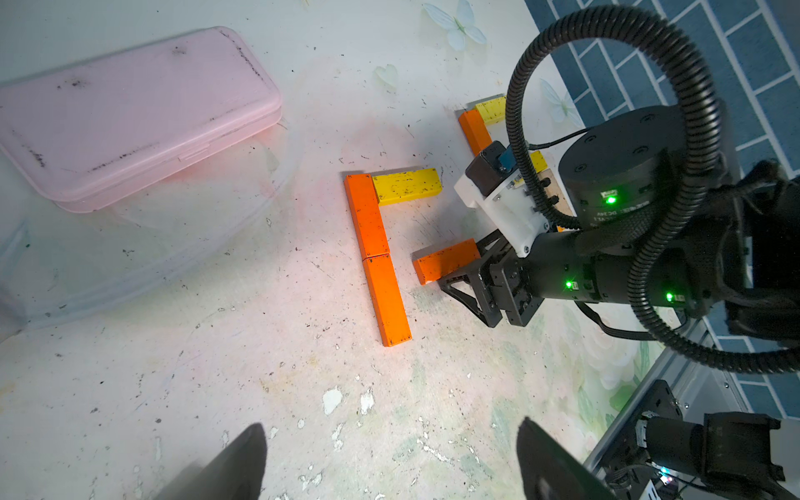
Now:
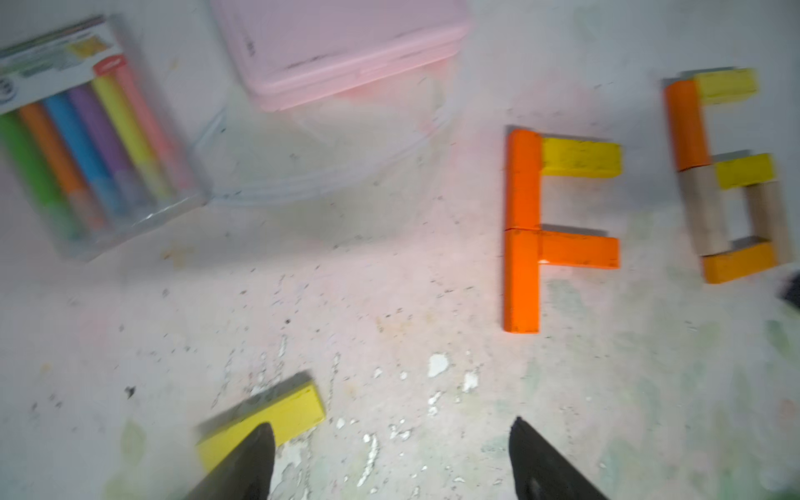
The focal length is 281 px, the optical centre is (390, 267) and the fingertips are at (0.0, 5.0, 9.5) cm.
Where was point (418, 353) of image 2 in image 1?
[310, 397]
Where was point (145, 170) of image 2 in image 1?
out of view
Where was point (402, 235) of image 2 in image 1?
[267, 293]
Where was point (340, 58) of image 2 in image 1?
[152, 150]
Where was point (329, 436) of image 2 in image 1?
out of view
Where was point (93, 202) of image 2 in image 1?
out of view
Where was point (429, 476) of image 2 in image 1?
out of view
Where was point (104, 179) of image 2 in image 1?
out of view
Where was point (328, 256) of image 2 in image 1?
[191, 338]
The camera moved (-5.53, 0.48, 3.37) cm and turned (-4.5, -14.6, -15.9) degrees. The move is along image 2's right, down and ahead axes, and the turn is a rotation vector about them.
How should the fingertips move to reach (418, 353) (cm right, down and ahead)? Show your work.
In image 1: (310, 397)
Lens distortion: small
With the camera's turn undone = (310, 397) rotated by (4.5, 14.6, 15.9) degrees = (357, 350)
Shift in x = 357 − 418 = -61 px
Pixels from centre = 357 − 390 = -33 px
Depth = (focal length × move right − pixels from centre × move ahead) / shift = (281 × (-5.53) − (-33) × 3.37) / (-61) = (-1553.93 − (-111.21)) / (-61) = -1442.72 / (-61) = 23.7 cm
Right of the camera ≈ 2.3 cm
Down from the camera ≈ 6.8 cm
From the fingertips = (right, down, depth) − fingertips = (2.3, 6.8, 23.7) − (0.0, 5.0, 9.5) = (2.3, 1.8, 14.2) cm
Would the fingertips close on that exact spot? no
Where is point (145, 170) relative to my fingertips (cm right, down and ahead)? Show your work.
In image 1: out of view, so can't triangulate
Depth ≈ 20.4 cm
Right of the camera ≈ -17.8 cm
Down from the camera ≈ -6.6 cm
From the fingertips = (right, down, depth) − fingertips = (-17.8, -6.6, 20.4) − (0.0, 5.0, 9.5) = (-17.8, -11.6, 10.9) cm
Would the fingertips close on that exact spot? no
